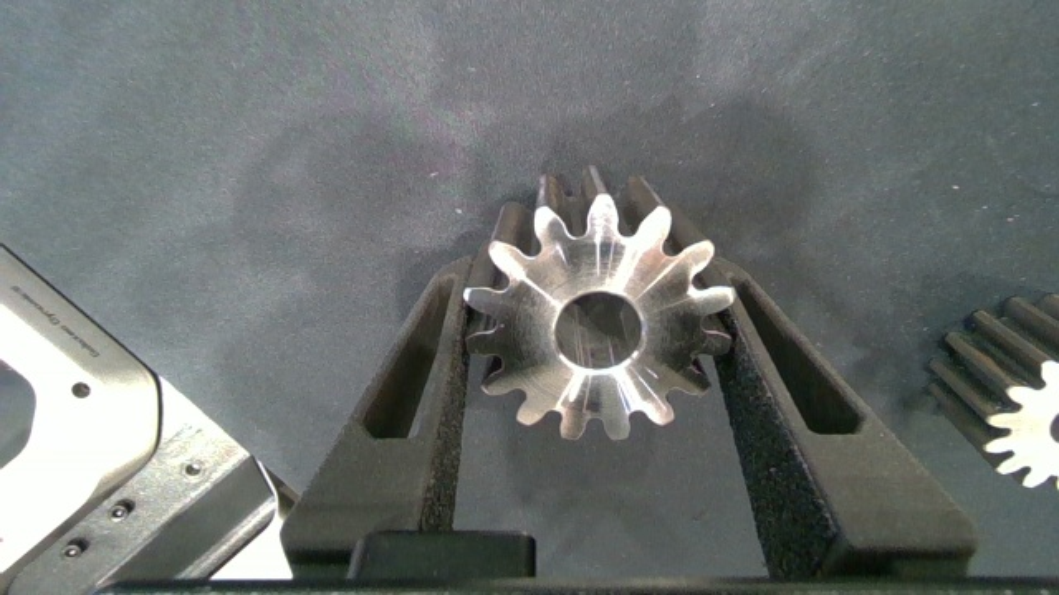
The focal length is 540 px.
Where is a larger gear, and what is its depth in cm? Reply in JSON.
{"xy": [601, 280], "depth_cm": 9.6}
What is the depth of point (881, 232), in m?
0.13
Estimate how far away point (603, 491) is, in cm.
17.7
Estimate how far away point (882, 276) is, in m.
0.14
